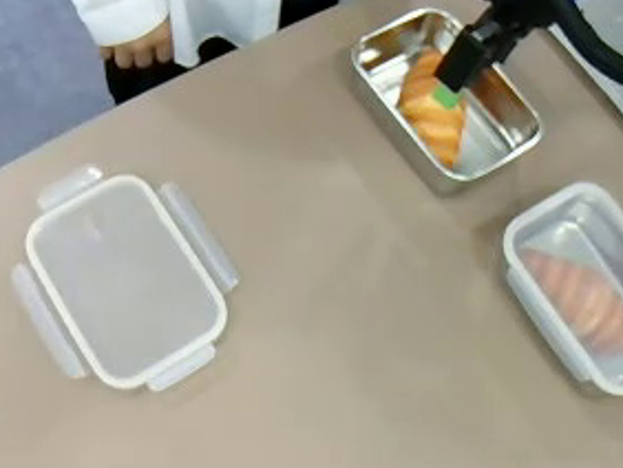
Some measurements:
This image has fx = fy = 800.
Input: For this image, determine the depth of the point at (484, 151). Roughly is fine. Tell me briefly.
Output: Roughly 801 millimetres from the viewpoint.
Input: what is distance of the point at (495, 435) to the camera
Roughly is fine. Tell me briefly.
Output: About 682 millimetres from the camera.
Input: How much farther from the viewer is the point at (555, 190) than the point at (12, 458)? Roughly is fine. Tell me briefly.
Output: 159 millimetres behind.
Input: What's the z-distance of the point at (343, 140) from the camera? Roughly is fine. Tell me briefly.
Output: Estimated at 791 millimetres.
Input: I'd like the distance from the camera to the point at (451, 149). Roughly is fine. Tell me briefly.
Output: 768 millimetres or so.
